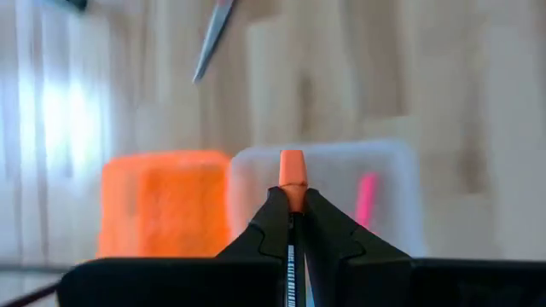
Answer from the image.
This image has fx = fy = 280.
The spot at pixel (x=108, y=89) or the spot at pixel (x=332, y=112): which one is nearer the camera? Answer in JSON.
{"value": "spot at pixel (x=332, y=112)"}
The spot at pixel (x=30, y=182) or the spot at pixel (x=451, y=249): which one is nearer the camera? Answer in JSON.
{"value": "spot at pixel (x=451, y=249)"}
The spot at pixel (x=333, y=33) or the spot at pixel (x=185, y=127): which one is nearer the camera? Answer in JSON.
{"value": "spot at pixel (x=333, y=33)"}
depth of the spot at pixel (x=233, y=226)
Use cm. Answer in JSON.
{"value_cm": 25.6}
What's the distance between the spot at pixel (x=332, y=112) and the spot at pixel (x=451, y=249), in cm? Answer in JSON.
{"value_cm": 13.9}
